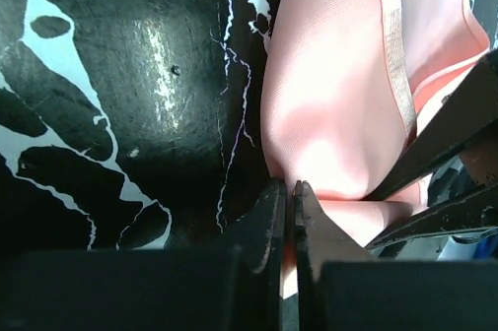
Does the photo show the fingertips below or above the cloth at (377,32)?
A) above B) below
B

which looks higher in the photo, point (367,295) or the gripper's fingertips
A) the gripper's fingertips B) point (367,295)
A

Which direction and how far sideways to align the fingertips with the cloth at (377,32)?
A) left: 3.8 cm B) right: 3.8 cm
B

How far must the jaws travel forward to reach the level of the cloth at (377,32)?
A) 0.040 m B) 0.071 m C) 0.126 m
B

